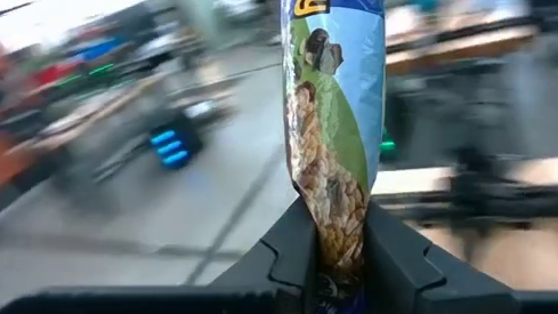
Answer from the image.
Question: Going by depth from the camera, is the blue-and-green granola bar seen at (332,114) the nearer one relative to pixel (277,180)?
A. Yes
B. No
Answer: A

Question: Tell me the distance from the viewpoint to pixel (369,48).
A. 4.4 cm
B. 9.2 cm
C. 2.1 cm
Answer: B

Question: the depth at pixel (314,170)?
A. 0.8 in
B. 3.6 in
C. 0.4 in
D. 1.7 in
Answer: B

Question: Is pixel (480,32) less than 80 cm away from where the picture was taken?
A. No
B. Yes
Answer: A

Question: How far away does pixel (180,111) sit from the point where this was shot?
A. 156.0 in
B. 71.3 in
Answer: A

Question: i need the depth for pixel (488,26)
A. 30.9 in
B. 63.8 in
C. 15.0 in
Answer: B

